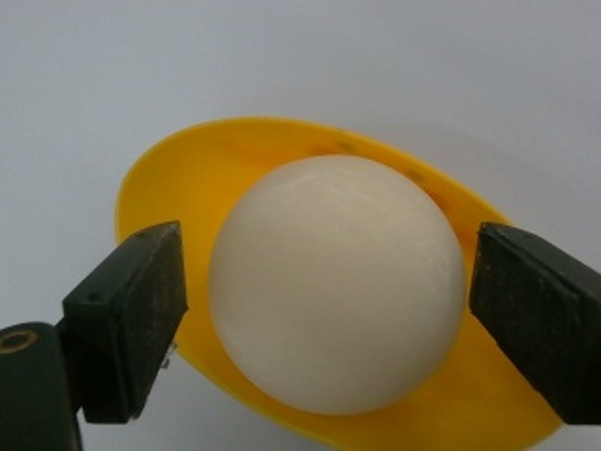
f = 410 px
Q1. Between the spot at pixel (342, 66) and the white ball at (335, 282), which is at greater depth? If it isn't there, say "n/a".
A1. The spot at pixel (342, 66), by depth.

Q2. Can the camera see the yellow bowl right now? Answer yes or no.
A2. yes

